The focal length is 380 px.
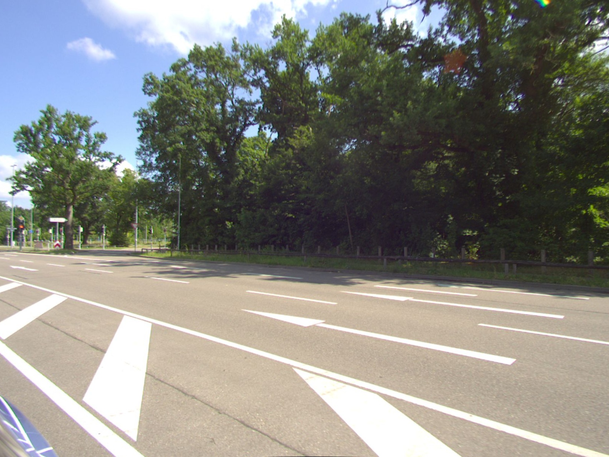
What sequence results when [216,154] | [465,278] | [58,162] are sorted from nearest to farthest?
1. [465,278]
2. [216,154]
3. [58,162]

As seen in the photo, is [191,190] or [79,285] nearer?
[79,285]

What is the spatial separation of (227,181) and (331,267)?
24.0 meters

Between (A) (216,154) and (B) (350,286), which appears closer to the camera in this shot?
(B) (350,286)

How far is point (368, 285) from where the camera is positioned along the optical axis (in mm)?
11572

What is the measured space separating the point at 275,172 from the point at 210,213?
1046 centimetres

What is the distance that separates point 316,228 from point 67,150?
38.8m

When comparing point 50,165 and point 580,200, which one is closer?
point 580,200

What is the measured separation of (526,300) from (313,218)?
21.1 metres

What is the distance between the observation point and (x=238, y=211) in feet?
117

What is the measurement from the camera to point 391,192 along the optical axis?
2340 cm

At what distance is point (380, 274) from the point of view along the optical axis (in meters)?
15.6

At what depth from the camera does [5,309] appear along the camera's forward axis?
827 cm

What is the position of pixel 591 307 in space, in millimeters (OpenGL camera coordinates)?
(5750, -1544, -7458)

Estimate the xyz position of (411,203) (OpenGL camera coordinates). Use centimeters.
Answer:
(679, 151, -2383)

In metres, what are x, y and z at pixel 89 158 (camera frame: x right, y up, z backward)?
(-27.56, 8.65, -49.52)

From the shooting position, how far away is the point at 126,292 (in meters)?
10.6

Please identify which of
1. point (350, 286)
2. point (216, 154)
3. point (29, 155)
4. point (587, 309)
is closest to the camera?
point (587, 309)

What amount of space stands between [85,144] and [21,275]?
40591 mm

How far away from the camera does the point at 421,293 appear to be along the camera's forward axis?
9468 millimetres

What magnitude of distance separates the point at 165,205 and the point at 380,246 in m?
26.2

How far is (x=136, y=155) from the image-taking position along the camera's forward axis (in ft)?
143

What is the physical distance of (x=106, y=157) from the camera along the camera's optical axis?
1953 inches
